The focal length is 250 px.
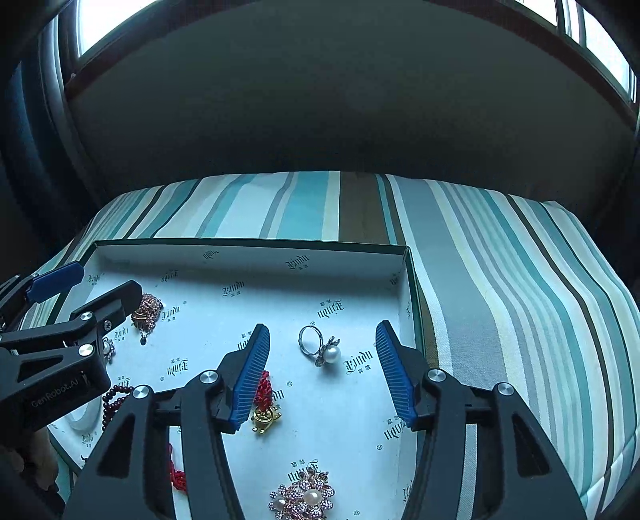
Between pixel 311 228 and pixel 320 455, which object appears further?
pixel 311 228

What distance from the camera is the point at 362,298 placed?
0.173 metres

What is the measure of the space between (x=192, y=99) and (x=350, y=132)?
1.052 ft

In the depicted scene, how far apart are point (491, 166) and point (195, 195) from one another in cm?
55.3

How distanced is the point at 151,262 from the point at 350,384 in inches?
8.13

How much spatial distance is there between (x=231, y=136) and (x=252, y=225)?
29.3cm

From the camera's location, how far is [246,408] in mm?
74

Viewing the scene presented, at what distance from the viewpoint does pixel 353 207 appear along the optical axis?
0.270 metres

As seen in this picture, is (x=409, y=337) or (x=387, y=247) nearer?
(x=409, y=337)

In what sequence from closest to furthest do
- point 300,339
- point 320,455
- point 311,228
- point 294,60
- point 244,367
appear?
1. point 244,367
2. point 320,455
3. point 300,339
4. point 311,228
5. point 294,60

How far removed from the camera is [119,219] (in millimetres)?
309

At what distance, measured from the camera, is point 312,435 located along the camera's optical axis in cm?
11.5

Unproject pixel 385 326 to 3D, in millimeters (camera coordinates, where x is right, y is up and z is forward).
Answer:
(29, -27, 109)

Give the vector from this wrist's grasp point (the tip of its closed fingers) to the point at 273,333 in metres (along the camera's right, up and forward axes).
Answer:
(-0.034, -0.008, 0.030)

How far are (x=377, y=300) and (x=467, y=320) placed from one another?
0.241ft

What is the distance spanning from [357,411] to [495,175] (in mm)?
527

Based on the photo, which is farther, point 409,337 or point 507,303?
point 507,303

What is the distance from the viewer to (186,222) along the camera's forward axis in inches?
9.93

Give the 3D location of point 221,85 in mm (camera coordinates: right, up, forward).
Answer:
(-186, 339, 329)

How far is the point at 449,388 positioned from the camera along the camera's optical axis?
67mm

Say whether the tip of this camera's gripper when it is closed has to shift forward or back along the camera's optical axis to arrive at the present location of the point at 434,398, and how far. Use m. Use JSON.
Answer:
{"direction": "back", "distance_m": 0.062}

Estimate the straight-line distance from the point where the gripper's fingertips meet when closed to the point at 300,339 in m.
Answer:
0.029

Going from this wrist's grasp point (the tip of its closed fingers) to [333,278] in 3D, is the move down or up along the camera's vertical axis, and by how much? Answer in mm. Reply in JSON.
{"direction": "up", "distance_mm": 29}

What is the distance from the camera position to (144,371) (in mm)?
137

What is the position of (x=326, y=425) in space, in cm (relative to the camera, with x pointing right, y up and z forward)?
(0.2, -9.0, 11.9)

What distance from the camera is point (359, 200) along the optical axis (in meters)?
0.281

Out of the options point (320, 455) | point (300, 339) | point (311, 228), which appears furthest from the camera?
point (311, 228)
